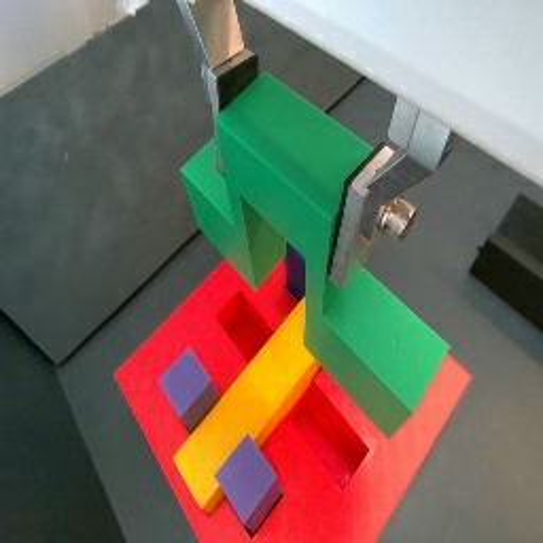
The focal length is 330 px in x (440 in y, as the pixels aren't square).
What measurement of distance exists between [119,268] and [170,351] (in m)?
0.133

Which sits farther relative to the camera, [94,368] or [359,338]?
[94,368]

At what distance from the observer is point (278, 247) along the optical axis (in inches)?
8.68

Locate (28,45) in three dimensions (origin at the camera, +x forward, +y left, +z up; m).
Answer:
(0.686, 0.493, 0.357)

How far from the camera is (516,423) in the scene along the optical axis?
1.023 feet

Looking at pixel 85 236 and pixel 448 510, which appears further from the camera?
pixel 85 236

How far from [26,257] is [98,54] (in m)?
0.190

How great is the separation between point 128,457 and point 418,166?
343 millimetres

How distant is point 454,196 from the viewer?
434 millimetres

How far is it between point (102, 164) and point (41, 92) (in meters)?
0.079

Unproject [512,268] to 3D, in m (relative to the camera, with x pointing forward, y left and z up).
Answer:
(0.339, -0.255, 0.004)

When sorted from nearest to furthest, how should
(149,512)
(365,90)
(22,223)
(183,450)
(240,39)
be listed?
1. (240,39)
2. (183,450)
3. (149,512)
4. (22,223)
5. (365,90)

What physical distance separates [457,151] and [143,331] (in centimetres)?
46.1

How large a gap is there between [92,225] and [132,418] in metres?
0.172

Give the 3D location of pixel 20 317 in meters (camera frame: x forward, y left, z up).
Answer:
(0.357, 0.266, -0.035)

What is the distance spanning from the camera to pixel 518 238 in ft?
1.259

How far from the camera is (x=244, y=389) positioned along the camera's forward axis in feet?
0.876

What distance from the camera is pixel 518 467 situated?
29.6cm

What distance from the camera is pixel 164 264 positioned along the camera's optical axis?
0.432 metres

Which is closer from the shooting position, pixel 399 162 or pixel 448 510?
pixel 399 162

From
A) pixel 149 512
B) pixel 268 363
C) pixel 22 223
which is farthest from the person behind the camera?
pixel 22 223

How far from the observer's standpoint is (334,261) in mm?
134

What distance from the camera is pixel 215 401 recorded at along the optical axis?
0.267 metres
